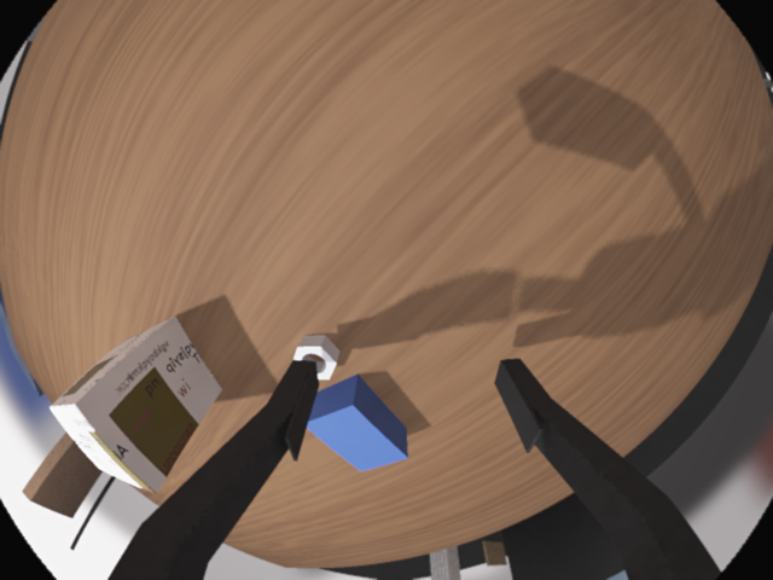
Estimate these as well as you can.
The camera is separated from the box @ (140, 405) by 8 cm.
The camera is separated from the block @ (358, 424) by 12 cm.
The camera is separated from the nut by 12 cm.
